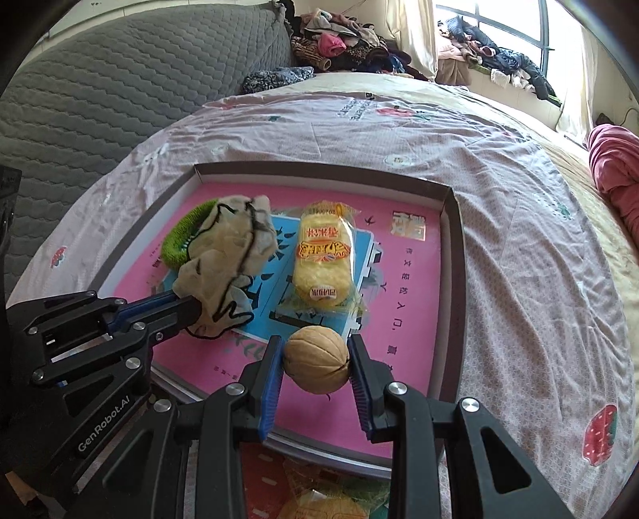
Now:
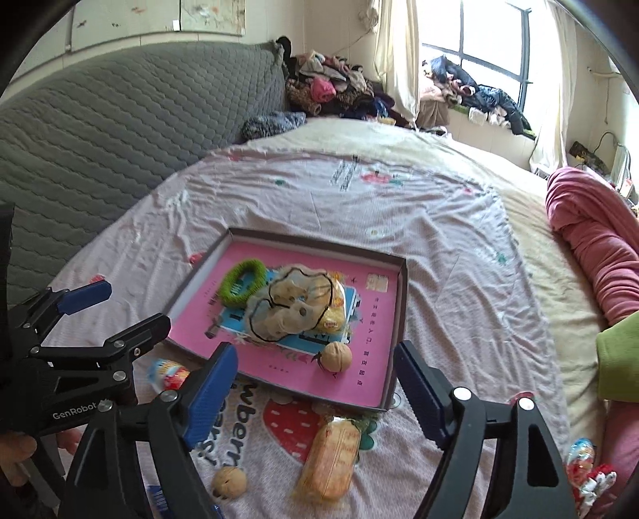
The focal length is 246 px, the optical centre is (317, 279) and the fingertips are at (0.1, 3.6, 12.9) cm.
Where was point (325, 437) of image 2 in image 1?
out of view
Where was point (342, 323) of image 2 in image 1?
[347, 291]
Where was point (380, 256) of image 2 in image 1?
[411, 183]
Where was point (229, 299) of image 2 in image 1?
[171, 256]
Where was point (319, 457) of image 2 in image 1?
out of view
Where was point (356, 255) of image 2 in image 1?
[372, 185]
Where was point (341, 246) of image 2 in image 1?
[350, 171]
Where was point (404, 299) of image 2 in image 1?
[458, 248]
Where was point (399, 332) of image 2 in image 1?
[455, 308]
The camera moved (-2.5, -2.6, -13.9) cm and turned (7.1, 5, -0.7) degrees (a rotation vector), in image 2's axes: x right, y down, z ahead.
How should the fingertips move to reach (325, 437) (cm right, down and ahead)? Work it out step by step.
In image 1: out of view, so can't triangulate
Depth ≈ 18.9 cm
Right of the camera ≈ 0.7 cm
Down from the camera ≈ 14.3 cm
From the fingertips = (right, down, depth) - fingertips = (0.7, 14.3, 18.9) - (0.1, 3.6, 12.9) = (0.6, 10.7, 6.0) cm
Between the fingers? no
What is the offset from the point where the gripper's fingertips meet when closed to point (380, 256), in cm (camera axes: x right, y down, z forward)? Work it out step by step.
In image 1: (411, 183)
Lens distortion: too large to triangulate
Depth ≈ 36.1 cm
Right of the camera ≈ 9.5 cm
Down from the camera ≈ -3.5 cm
From the fingertips = (right, down, depth) - fingertips = (9.5, -3.5, 36.1) - (0.1, 3.6, 12.9) = (9.4, -7.1, 23.2) cm
Between the fingers? no
